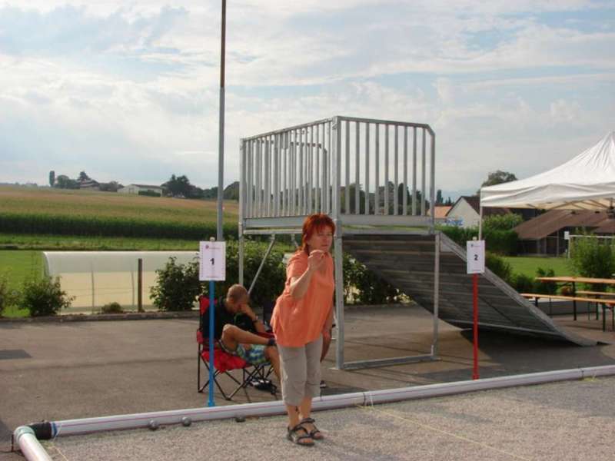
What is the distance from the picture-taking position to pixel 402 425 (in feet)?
22.8

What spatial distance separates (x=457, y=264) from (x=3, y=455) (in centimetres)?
680

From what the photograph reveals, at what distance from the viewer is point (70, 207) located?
212ft

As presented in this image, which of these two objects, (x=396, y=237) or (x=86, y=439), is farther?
(x=396, y=237)

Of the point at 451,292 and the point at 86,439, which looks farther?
the point at 451,292

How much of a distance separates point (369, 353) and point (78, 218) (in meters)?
48.7

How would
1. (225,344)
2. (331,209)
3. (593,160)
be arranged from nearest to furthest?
1. (225,344)
2. (331,209)
3. (593,160)

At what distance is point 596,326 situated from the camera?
1518cm

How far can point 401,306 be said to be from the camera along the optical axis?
19.2 m

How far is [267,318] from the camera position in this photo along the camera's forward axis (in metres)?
9.99

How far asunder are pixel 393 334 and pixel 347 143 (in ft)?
15.9

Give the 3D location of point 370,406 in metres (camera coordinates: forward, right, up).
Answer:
(7.66, 0.58, -1.62)

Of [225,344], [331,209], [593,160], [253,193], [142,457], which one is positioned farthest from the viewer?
[593,160]

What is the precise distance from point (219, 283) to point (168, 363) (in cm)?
676

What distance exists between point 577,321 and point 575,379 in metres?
7.24

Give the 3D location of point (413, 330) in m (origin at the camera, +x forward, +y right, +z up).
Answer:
(14.55, 1.86, -1.75)

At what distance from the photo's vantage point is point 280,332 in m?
6.36

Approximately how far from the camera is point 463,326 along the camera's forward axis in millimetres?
13797

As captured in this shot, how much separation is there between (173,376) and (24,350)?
293 centimetres

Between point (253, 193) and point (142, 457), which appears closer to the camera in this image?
point (142, 457)

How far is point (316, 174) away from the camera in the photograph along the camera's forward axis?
1048 cm

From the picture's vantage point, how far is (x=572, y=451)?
6.19 m

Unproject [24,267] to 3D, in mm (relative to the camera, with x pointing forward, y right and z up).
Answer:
(33125, -11256, -1481)
